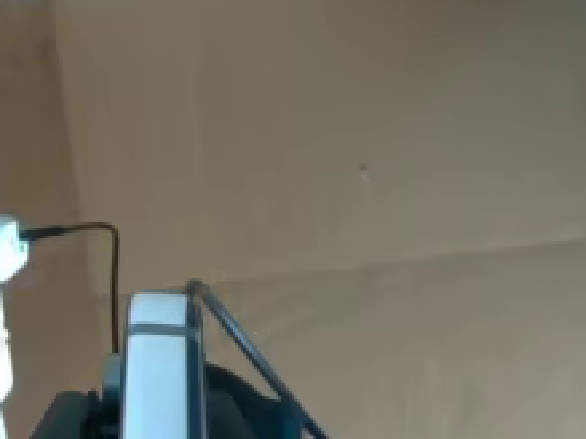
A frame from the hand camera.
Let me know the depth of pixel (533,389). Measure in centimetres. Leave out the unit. 109.1
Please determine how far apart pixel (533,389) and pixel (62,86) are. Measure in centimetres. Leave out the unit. 67.6
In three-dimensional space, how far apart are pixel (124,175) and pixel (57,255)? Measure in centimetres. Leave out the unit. 15.7
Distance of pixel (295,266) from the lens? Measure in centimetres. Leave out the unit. 109.5
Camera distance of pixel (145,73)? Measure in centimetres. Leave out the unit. 108.2
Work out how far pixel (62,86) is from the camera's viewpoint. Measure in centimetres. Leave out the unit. 108.8
